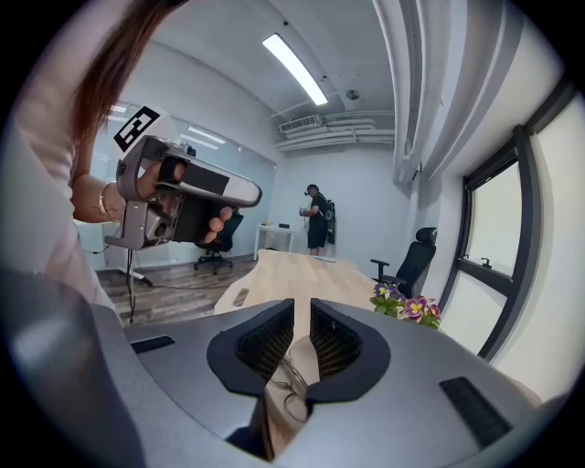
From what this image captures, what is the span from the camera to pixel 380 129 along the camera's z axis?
70.06 inches

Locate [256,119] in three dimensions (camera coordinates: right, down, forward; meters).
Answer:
(-0.921, -2.494, 2.492)

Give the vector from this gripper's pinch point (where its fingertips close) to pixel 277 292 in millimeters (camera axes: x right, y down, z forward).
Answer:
(-71, 177, 385)

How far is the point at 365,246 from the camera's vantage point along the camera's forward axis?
2373 mm

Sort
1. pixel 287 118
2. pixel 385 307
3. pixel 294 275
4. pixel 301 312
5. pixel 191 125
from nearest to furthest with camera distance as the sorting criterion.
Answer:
1. pixel 385 307
2. pixel 301 312
3. pixel 294 275
4. pixel 191 125
5. pixel 287 118

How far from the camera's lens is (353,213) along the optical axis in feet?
8.207

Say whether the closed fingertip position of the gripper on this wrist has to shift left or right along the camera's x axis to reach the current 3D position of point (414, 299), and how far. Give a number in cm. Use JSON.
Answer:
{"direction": "right", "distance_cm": 30.8}

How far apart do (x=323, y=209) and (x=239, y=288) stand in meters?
2.171

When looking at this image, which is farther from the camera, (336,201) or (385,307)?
(336,201)

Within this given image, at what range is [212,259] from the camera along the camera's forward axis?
208.4 cm

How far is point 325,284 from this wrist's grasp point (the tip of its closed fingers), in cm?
57.2

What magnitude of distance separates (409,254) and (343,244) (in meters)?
1.346

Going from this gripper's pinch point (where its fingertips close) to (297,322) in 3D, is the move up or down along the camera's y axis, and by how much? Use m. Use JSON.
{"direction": "down", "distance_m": 0.202}

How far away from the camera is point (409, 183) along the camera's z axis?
1.959 meters

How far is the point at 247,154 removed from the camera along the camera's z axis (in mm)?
2645

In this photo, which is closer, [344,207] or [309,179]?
[344,207]

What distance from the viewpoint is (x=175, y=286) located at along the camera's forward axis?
4.166 ft

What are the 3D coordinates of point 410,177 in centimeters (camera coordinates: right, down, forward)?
(171.0, -82.2, 167.5)

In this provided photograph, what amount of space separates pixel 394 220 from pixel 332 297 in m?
2.258

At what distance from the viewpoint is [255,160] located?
284.1 centimetres

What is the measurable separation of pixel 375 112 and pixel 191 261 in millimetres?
4024

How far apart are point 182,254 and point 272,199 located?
2.400 metres

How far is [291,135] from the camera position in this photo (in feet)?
8.731

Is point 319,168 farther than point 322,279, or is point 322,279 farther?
point 319,168

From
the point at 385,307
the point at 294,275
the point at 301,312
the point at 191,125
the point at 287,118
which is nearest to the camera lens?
the point at 385,307

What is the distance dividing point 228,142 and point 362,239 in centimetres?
316.2

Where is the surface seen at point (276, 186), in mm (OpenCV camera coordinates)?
(-557, -1167, 3458)
